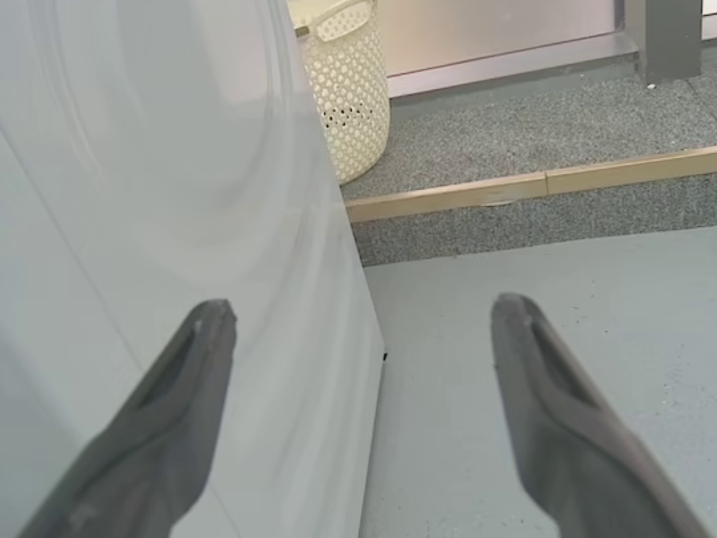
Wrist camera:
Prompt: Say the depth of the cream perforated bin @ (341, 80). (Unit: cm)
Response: about 90.6 centimetres

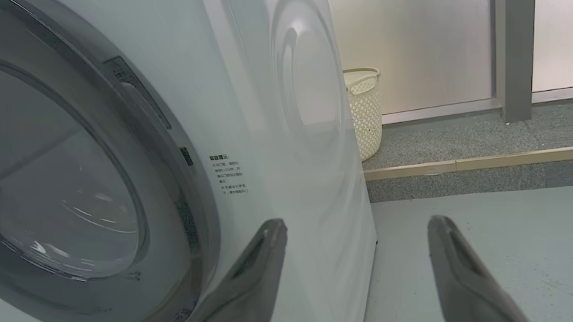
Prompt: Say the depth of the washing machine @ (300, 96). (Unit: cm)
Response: about 53.1 centimetres

